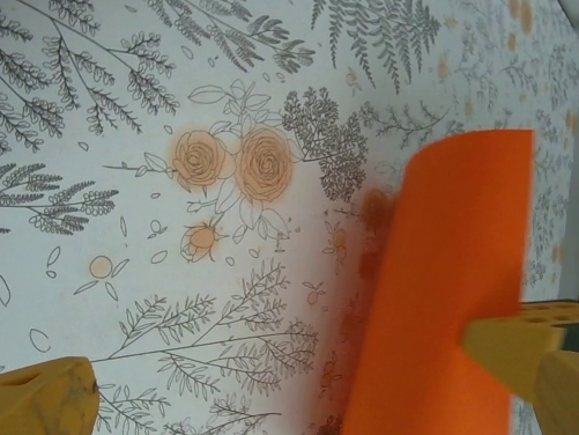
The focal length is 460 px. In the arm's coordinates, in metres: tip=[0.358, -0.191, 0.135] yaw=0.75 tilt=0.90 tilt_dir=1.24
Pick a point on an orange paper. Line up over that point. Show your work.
Orange paper: at (427, 421)
Going straight down, the gripper lands at: (81, 287)
Offset right in the image: about 0.118 m
Offset up in the image: about -0.074 m
Image right, in the arm's axes = (cos(yaw), sin(yaw)) = (cos(0.75), sin(0.75)) = (0.732, 0.682)
Image up, in the arm's axes = (-sin(yaw), cos(yaw)) = (-0.682, 0.732)
Move = offset right * image right + offset up * image up = 0.118 * (0.732, 0.682) + (-0.074) * (-0.682, 0.732) = (0.137, 0.026) m
New position = tip + move = (0.358, -0.191) + (0.137, 0.026) = (0.495, -0.165) m
Distance to move = sqrt(0.137^2 + 0.026^2) = 0.139 m
Lined up already (within 0.02 m)? 0.139 >= 0.02, so no
